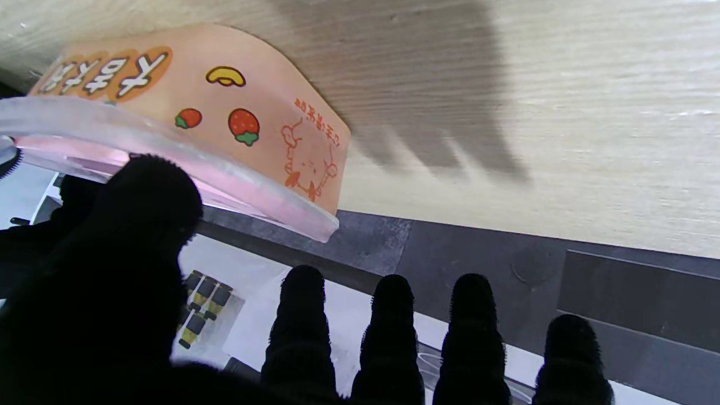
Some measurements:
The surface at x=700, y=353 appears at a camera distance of 24.9 centimetres.
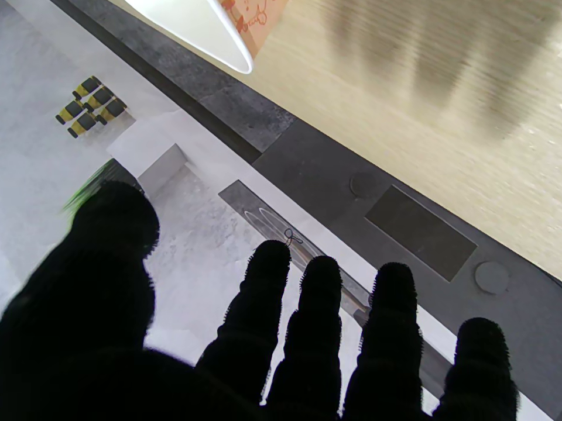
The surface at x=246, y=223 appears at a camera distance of 43.0 centimetres.
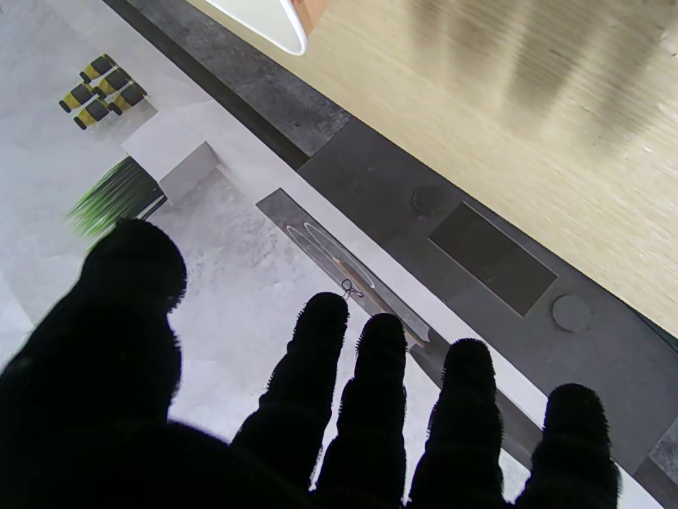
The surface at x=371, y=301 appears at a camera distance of 40.8 centimetres.
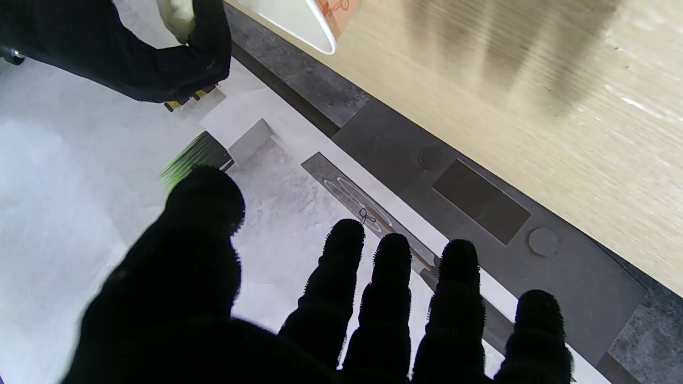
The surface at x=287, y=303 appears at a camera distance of 40.5 centimetres.
